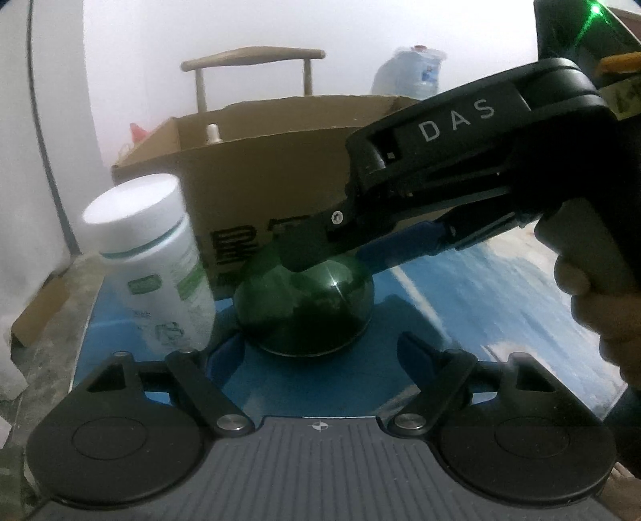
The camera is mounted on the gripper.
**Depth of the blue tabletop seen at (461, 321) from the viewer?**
18.9 cm.

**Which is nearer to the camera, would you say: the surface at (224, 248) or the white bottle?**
The white bottle.

